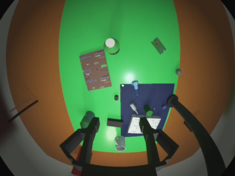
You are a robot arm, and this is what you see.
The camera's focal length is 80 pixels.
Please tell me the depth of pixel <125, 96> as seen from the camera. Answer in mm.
It's 469mm away.
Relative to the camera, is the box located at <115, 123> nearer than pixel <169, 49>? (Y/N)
N
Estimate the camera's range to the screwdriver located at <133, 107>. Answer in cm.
It's 46.9cm away.
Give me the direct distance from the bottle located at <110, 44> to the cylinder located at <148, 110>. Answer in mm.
Somewhere around 369mm.
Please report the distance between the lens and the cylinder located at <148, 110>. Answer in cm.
Maybe 42.5cm.
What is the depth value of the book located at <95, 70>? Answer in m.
About 0.417m.
